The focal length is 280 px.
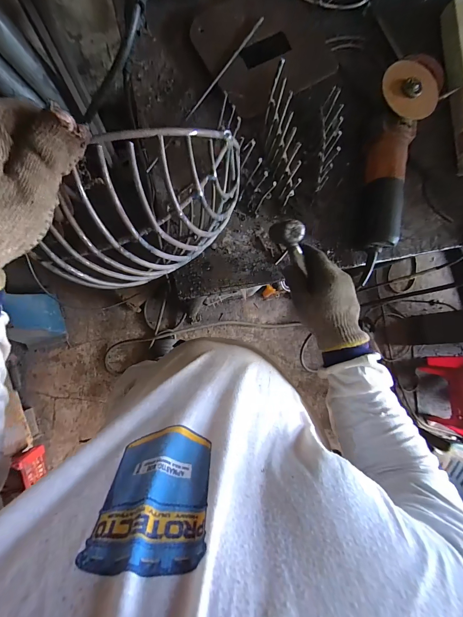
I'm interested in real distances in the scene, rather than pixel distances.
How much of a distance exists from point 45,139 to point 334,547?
1.039 ft

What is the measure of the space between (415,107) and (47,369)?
144.1cm

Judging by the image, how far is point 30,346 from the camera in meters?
1.195

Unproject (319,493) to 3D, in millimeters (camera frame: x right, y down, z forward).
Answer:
(65, 137, 203)

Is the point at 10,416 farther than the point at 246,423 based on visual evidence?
Yes

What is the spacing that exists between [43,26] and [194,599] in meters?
1.196

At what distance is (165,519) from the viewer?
0.164 metres

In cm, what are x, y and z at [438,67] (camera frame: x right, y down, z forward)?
(38.0, -43.9, 54.3)

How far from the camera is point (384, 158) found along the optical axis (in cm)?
47.0

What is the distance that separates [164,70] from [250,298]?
3.186 ft

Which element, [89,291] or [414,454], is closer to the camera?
[414,454]

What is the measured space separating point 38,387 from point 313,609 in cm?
137.4

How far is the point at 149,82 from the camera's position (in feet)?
1.568

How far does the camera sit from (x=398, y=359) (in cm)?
147.0

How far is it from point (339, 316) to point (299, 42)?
48.9 centimetres

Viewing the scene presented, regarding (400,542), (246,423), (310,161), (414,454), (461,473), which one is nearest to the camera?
(400,542)

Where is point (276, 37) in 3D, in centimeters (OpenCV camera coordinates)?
(7.7, -45.8, 50.6)

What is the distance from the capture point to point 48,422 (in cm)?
117.3

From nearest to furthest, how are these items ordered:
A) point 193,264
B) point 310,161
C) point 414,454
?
1. point 414,454
2. point 193,264
3. point 310,161

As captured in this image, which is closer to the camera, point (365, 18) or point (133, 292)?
point (365, 18)

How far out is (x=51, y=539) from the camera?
152 millimetres

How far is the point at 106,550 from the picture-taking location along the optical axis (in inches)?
5.72

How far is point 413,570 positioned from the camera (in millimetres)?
167
